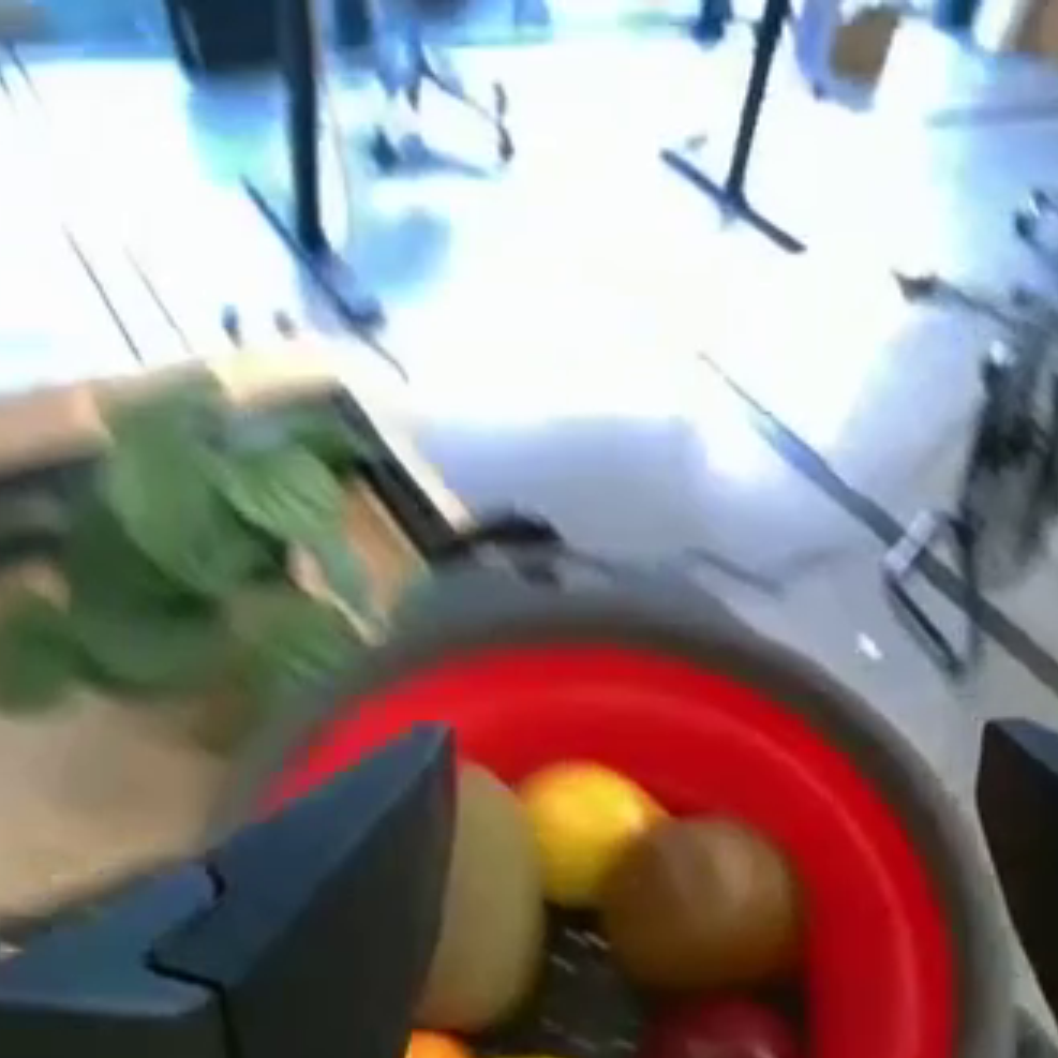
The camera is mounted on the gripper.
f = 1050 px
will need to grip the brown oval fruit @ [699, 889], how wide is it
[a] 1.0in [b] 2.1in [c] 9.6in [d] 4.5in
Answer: [b] 2.1in
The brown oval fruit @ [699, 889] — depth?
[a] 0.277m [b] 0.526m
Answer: [a] 0.277m
